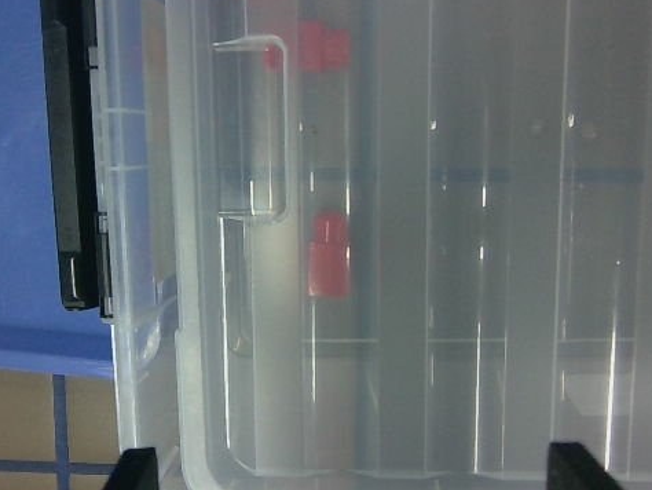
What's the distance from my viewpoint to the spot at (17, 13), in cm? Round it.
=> 45 centimetres or so.
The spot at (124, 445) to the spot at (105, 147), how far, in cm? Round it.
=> About 15 centimetres, straight-line.
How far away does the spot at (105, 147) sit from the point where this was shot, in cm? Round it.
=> 30 centimetres, roughly.
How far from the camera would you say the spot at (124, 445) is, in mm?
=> The spot at (124, 445) sits about 315 millimetres away.
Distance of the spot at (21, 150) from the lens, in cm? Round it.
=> Close to 46 centimetres.
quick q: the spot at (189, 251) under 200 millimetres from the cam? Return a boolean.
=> False
